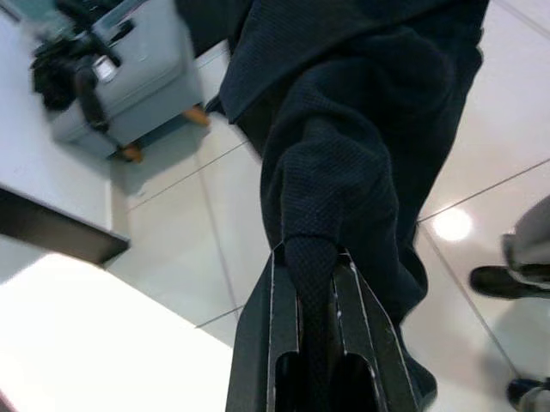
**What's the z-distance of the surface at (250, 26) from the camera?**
12.8cm

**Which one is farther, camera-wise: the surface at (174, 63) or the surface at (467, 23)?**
The surface at (174, 63)

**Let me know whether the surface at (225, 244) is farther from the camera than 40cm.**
Yes

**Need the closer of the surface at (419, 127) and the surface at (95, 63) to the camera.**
The surface at (419, 127)

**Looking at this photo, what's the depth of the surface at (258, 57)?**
12.8cm

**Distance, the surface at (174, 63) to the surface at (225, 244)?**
54.4cm

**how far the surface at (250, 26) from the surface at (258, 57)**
1.2cm

